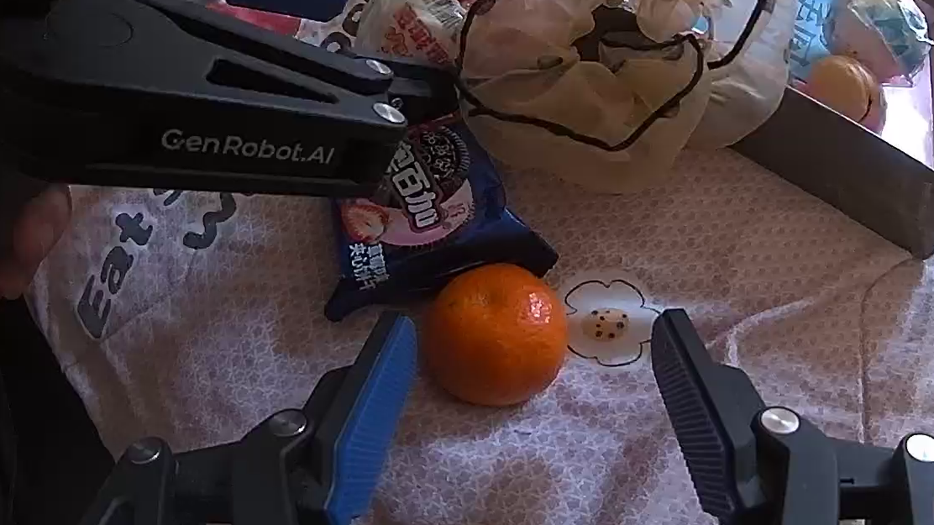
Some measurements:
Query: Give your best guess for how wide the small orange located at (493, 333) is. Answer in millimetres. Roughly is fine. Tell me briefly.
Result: Something like 37 millimetres.
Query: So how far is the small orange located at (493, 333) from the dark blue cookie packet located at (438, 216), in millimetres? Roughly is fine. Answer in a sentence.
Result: I get 38 millimetres.
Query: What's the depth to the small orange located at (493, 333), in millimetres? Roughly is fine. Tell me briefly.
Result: About 124 millimetres.
